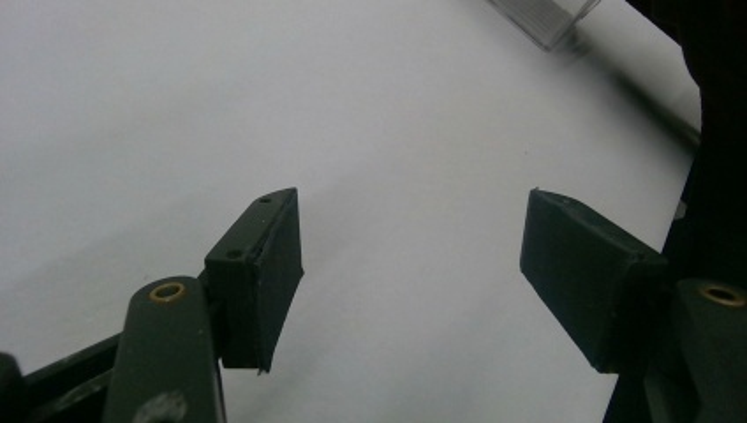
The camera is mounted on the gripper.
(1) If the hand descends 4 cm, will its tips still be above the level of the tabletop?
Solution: Yes
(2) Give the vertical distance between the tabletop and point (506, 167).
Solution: Its height is 0.0 cm.
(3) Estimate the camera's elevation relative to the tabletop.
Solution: It's 16.0 cm up.
